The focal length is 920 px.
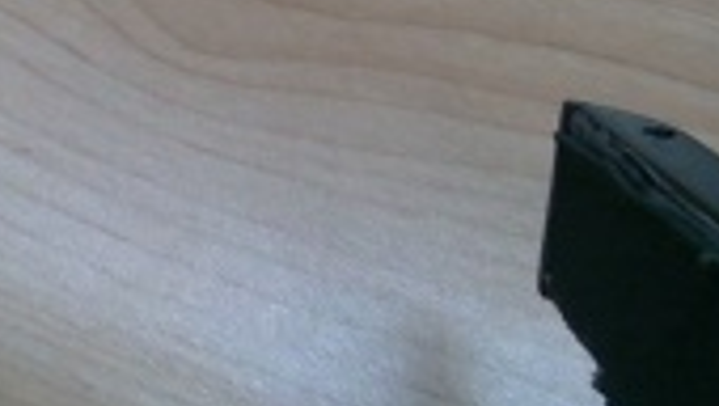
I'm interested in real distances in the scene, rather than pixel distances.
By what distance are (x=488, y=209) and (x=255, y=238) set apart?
3.6cm

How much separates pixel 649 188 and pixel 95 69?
9.3cm

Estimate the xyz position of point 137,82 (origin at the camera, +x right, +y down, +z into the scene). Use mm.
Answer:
(-37, -20, 148)

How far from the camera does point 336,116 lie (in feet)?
0.496

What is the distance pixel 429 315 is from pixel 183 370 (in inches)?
1.45

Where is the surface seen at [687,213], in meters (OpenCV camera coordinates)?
(0.027, 0.001, 0.085)

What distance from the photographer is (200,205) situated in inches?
5.59

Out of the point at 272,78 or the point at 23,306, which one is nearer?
the point at 23,306

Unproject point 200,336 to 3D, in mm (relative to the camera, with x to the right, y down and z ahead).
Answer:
(-23, 19, 134)

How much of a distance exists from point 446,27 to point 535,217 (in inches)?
1.41

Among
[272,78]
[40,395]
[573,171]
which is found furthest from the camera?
[272,78]

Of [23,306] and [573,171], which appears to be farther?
[23,306]

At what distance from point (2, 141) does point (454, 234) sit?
7.3 centimetres

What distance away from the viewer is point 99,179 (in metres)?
0.141

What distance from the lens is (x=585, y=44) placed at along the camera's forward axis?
163 millimetres

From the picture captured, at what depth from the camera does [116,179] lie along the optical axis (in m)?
0.141

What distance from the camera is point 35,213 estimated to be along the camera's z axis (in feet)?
0.450

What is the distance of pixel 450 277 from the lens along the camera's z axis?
144 mm

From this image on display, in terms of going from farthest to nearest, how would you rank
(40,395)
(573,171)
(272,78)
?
1. (272,78)
2. (40,395)
3. (573,171)

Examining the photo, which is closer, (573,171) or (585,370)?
(573,171)

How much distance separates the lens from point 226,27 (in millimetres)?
155

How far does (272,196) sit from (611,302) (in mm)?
62

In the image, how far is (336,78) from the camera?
0.154 meters
